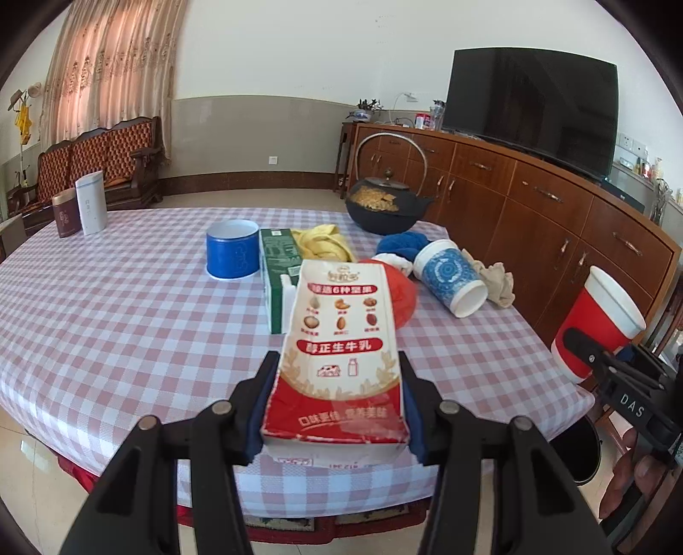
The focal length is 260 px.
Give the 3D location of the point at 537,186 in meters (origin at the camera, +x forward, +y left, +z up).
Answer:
(0.732, -0.797, 0.409)

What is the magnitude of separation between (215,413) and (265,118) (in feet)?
8.811

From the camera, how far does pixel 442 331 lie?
26.9 cm

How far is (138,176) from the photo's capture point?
1.423 meters

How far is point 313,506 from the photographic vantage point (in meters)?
0.136

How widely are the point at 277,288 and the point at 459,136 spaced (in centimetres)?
132.4

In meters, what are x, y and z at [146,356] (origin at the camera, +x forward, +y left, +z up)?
(0.186, 0.169, -0.059)

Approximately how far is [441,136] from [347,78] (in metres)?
1.678

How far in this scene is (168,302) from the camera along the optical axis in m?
0.252

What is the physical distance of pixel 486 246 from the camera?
1035 mm

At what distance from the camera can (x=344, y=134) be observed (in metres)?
2.247

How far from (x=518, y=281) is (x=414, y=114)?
1.642 m

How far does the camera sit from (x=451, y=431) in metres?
0.064

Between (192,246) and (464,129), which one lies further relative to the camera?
(464,129)

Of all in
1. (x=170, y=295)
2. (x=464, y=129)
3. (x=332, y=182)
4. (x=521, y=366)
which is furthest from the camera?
(x=332, y=182)

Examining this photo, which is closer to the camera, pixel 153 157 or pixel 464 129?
pixel 464 129

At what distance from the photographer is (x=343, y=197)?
2400 mm

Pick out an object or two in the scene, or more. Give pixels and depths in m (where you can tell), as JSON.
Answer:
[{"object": "green carton", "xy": [278, 273], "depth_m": 0.228}, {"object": "worktop", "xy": [107, 325]}, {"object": "tipped blue cup", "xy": [448, 278], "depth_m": 0.283}, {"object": "red-and-white carton", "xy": [342, 342], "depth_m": 0.111}]
